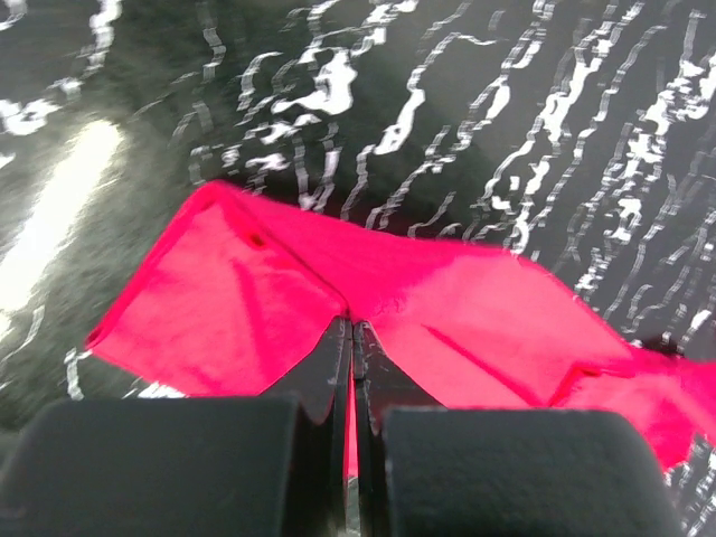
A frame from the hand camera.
In this image, the depth of the point at column 46, row 115 is roughly 23 centimetres.
The point at column 520, row 209 has a depth from the camera of 36 centimetres.
The point at column 65, row 84 lies at roughly 23 centimetres from the camera.
